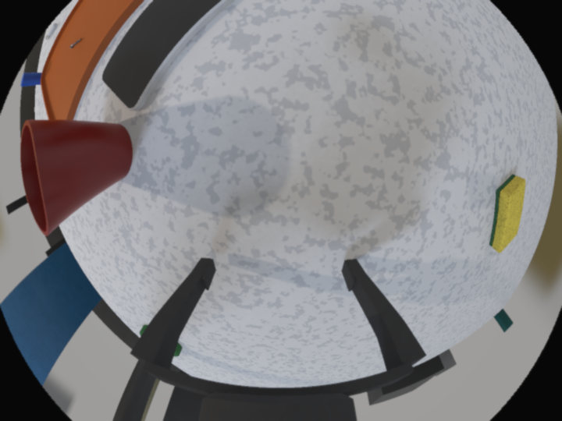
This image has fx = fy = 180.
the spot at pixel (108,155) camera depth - 8.6 centimeters
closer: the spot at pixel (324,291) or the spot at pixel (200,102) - the spot at pixel (200,102)
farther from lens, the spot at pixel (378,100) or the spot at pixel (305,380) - the spot at pixel (305,380)
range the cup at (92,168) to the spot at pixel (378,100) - 19.3 centimeters
